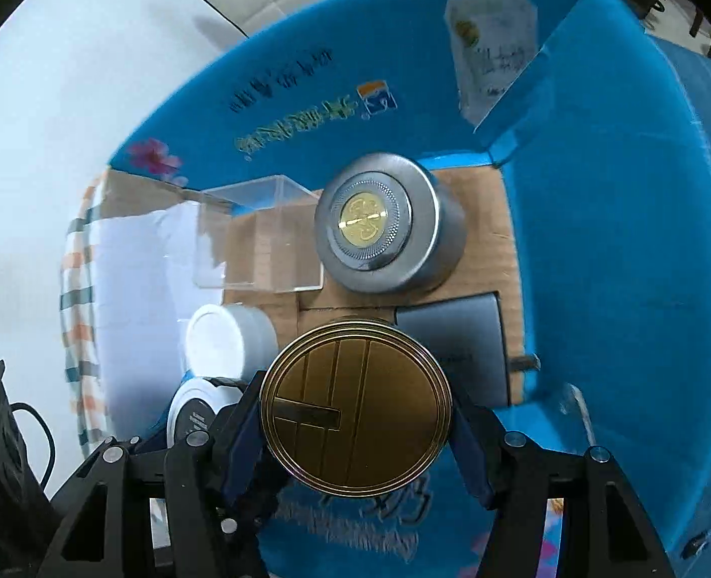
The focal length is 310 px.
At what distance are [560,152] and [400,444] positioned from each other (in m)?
0.14

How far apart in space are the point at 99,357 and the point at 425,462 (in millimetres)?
224

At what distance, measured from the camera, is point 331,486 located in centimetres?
9.1

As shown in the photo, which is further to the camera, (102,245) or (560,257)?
(102,245)

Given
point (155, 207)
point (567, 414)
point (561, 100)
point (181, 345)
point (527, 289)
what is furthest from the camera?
point (181, 345)

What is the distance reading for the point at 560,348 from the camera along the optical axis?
0.13m

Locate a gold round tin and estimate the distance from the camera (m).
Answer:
[356,409], 0.097 m

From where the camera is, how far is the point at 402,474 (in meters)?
0.09

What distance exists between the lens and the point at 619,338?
0.09 m

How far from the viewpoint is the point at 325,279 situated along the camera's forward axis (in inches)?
8.09

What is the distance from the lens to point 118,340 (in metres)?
0.18

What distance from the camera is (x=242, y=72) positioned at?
0.345ft

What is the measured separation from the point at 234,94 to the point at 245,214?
11.7 cm

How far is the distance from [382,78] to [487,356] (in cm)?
14.8

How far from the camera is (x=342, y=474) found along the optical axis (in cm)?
9.2

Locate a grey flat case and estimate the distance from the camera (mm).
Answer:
(459,347), 162 mm

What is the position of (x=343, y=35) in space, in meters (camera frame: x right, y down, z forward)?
(-0.004, -0.097, 0.089)

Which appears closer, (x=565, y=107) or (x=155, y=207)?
(x=565, y=107)

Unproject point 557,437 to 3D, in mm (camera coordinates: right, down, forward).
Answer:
(107, 77, 123)
